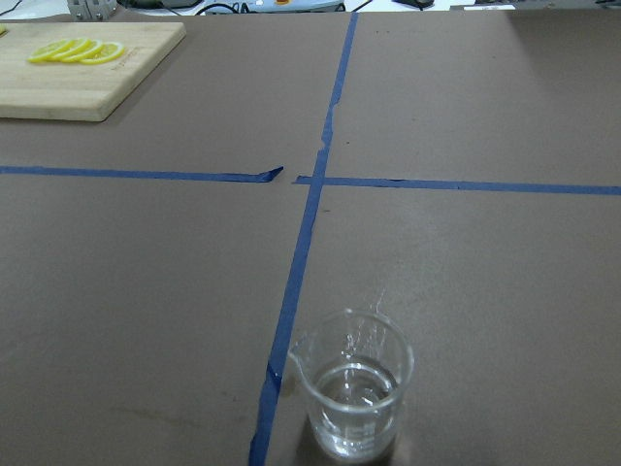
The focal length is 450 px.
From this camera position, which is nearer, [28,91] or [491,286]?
[491,286]

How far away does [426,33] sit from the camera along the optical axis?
581mm

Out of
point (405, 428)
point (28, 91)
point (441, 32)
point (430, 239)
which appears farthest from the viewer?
point (441, 32)

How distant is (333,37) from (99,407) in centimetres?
51.6

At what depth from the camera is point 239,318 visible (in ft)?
0.919

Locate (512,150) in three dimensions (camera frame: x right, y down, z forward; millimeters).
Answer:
(174, -70, 389)

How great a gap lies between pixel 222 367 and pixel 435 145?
0.876ft

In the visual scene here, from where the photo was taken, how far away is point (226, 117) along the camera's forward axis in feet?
1.506

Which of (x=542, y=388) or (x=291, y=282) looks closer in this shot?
(x=542, y=388)

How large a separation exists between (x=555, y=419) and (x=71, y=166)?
42.2cm

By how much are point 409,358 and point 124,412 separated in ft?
0.520

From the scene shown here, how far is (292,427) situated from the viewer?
0.755 ft

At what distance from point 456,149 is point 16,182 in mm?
394

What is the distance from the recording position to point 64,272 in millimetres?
318

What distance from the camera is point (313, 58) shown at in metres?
0.547

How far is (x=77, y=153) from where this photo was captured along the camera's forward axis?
428 millimetres

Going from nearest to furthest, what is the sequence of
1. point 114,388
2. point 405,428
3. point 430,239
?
point 405,428
point 114,388
point 430,239

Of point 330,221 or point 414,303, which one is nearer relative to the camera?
point 414,303

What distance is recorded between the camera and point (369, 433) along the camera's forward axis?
0.722 feet

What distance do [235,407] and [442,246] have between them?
173 millimetres

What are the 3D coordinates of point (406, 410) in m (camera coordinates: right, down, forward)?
(0.049, 0.093, 0.234)

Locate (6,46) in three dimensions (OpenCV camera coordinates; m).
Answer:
(-0.409, -0.249, 0.598)

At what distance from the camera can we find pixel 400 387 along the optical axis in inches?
9.35
